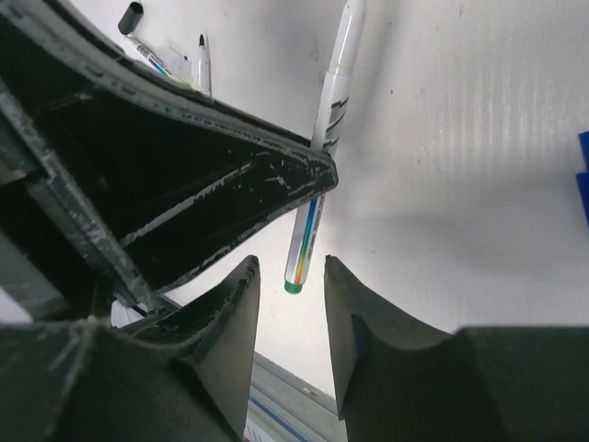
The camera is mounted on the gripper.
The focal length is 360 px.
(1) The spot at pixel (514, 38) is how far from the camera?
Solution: 10.8 cm
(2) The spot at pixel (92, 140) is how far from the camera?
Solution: 9.4 cm
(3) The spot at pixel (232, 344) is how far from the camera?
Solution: 8.2 cm
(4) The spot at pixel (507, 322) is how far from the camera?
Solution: 13.1 cm
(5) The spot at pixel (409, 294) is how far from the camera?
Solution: 16.2 cm
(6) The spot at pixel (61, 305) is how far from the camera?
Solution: 9.4 cm
